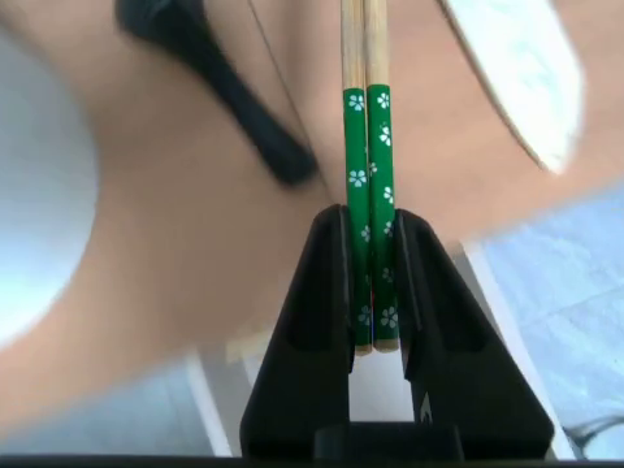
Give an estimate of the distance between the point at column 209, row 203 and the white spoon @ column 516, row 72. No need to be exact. Roughly 16cm
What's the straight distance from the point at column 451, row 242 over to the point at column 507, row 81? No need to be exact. Roughly 8cm
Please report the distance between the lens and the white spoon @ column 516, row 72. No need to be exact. Roughly 19cm
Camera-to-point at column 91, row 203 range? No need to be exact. Roughly 22cm
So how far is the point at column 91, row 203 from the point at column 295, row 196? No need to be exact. Roughly 10cm
